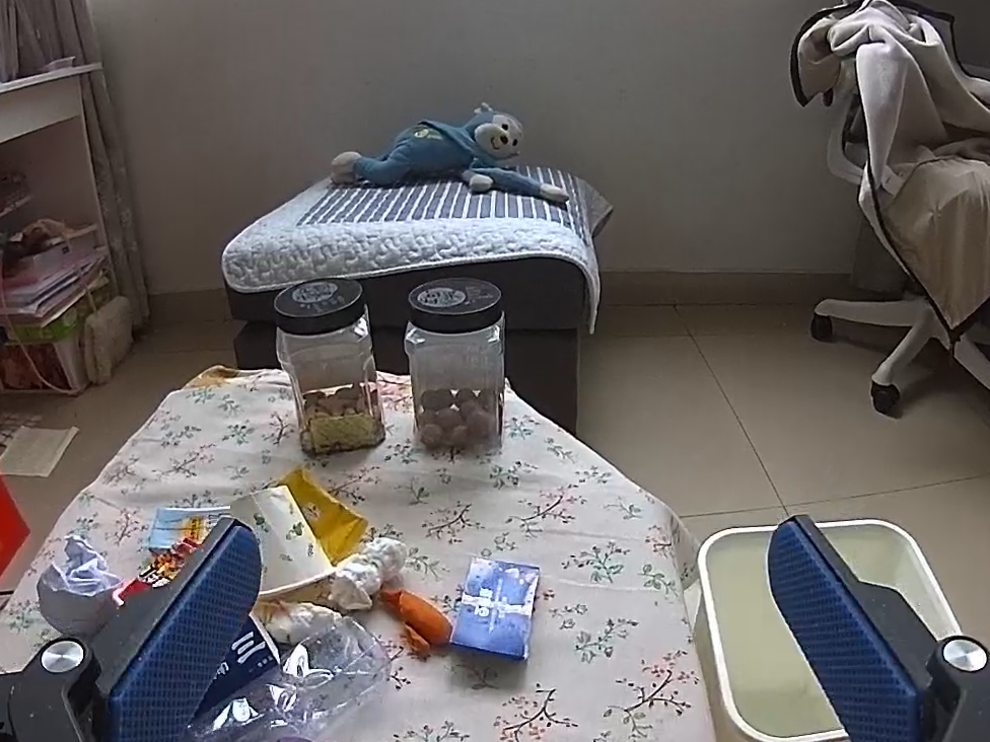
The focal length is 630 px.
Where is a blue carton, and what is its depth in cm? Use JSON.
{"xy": [497, 593], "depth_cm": 45.4}
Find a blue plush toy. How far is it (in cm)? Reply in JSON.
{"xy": [435, 149], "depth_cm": 112.0}
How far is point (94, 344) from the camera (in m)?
1.222
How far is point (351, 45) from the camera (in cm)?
125.4
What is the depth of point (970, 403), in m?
1.124
